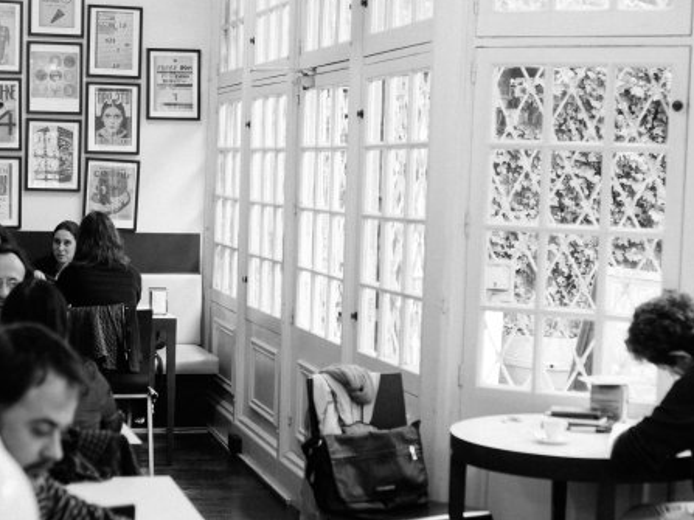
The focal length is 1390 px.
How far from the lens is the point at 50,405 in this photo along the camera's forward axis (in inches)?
101

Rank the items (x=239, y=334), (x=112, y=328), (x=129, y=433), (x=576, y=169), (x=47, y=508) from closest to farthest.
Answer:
(x=47, y=508) → (x=129, y=433) → (x=576, y=169) → (x=112, y=328) → (x=239, y=334)

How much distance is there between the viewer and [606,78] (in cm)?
547

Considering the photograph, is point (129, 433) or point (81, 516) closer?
point (81, 516)

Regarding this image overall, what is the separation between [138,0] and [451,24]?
4.65 metres

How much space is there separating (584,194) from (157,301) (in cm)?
386

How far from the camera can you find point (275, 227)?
27.0ft

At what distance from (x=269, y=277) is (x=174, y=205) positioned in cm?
194

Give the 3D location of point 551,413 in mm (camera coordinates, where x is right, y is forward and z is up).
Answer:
(780, 5345, -586)

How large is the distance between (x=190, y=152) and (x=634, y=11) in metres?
5.13

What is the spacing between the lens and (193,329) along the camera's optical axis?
33.1ft

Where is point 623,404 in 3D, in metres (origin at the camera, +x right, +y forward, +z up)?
(1.04, 5.32, -0.55)

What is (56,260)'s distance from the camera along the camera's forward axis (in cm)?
904

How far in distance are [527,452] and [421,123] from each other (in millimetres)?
1658

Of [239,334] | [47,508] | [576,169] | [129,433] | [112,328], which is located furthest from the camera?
[239,334]

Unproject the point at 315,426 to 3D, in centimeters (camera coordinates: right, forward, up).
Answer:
(-12, 549, -65)

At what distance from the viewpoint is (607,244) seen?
550 centimetres

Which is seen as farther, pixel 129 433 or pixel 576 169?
pixel 576 169

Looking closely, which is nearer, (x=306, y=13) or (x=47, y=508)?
(x=47, y=508)

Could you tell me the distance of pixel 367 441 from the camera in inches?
212

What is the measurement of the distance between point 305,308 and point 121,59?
3077 millimetres

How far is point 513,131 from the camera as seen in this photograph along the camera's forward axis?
18.5 feet

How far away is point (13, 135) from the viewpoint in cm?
963
